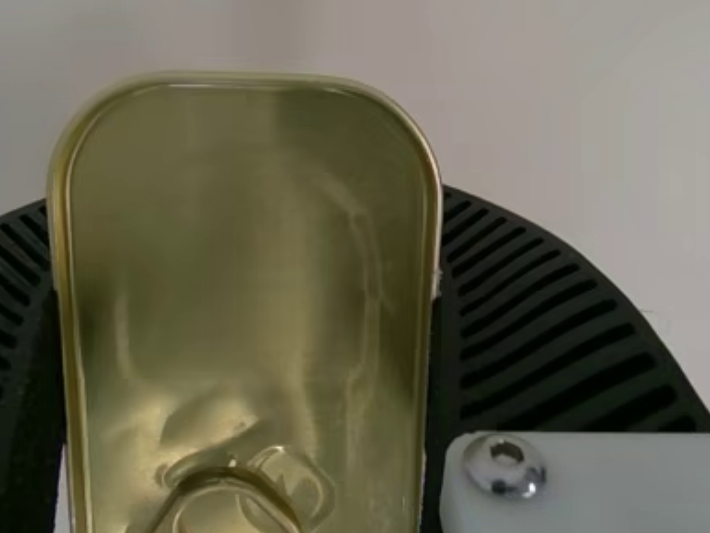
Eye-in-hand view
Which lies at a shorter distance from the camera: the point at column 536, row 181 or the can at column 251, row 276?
The closer one is the can at column 251, row 276.
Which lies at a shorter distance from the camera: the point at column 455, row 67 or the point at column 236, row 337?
The closer one is the point at column 236, row 337.
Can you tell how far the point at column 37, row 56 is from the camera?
Approximately 0.236 metres.
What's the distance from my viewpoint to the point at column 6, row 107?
It's roughly 0.242 metres from the lens.
